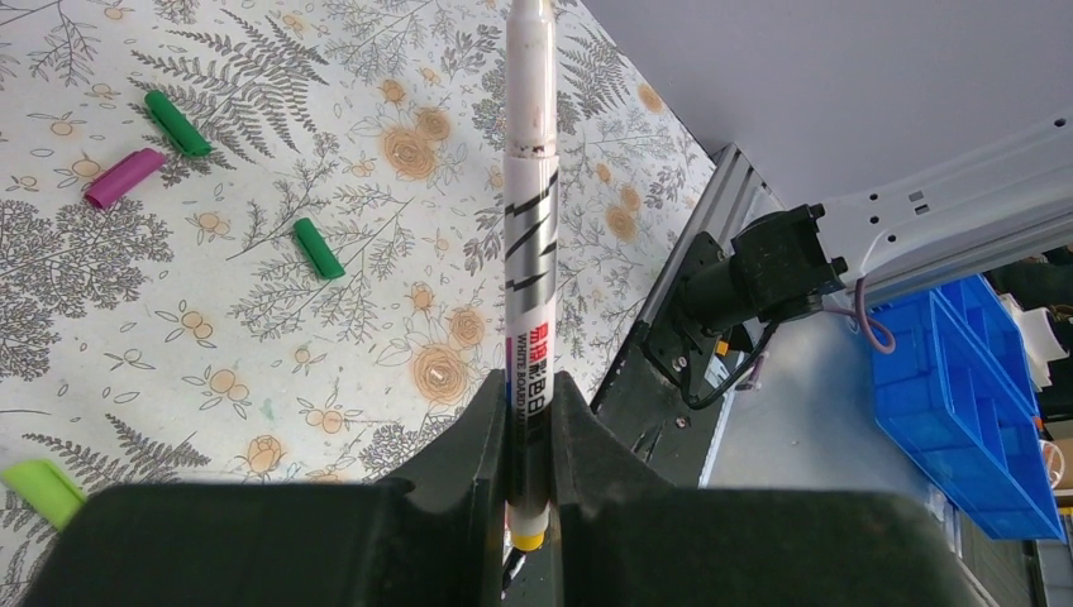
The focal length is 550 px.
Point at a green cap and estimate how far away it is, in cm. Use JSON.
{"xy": [180, 132], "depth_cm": 31.0}
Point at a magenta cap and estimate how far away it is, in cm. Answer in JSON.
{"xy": [136, 167], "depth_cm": 28.8}
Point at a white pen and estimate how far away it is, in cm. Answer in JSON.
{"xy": [530, 161], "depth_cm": 9.0}
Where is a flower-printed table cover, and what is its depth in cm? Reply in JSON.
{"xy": [203, 366], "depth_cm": 28.3}
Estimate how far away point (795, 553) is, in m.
0.031
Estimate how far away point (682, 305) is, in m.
0.532
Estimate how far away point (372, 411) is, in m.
0.328
